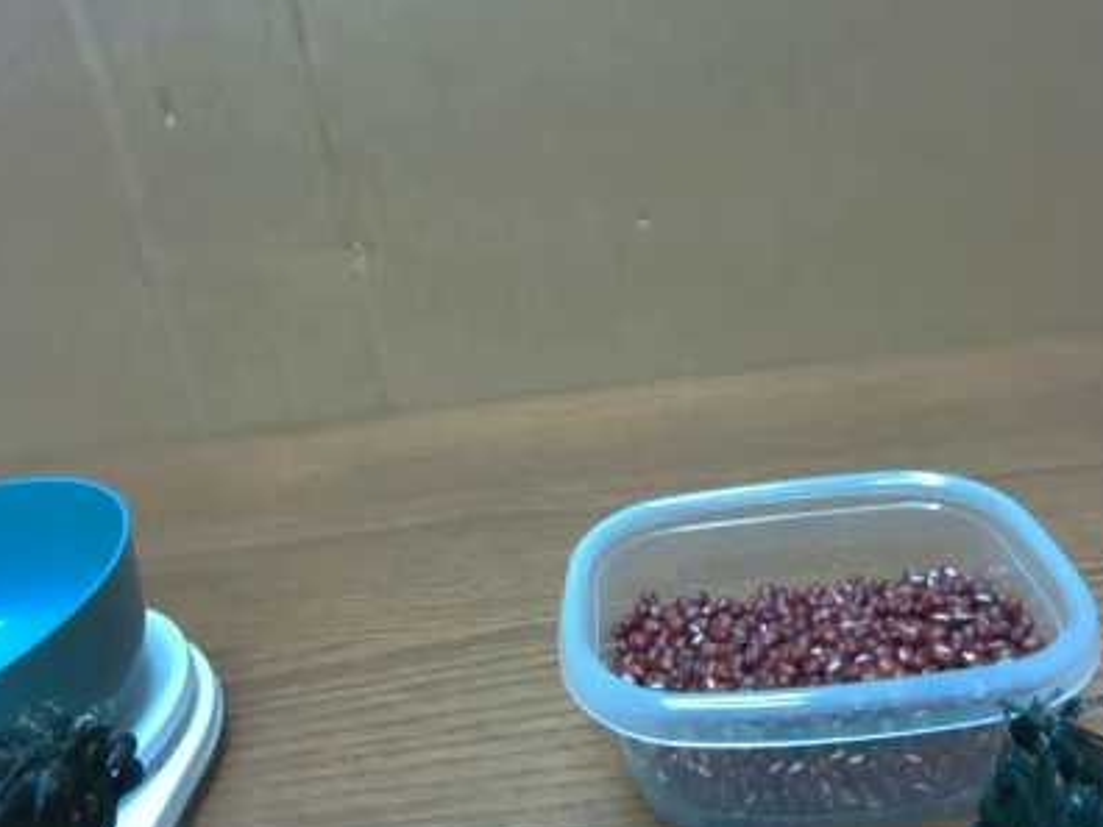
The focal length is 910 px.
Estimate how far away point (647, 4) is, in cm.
53.3
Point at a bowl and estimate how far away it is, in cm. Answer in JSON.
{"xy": [853, 755], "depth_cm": 25.7}
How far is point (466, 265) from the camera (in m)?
0.607
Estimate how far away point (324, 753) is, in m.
0.358
